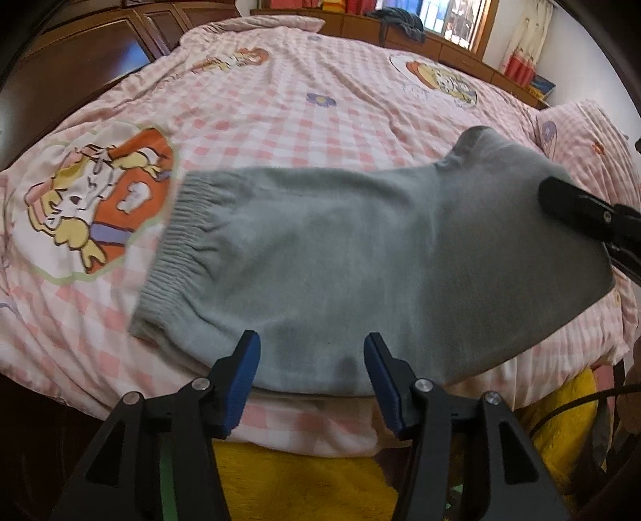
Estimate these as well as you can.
real distance point [185, 263] to the checked quilt at [280, 100] - 34.1 cm.
the grey pants at [360, 256] range from camera - 16.2 cm.
the checked quilt at [280, 100] camera distance - 33.3 cm.
point-to-point distance point [174, 93]–the grey pants at [360, 256] - 48.2 cm.
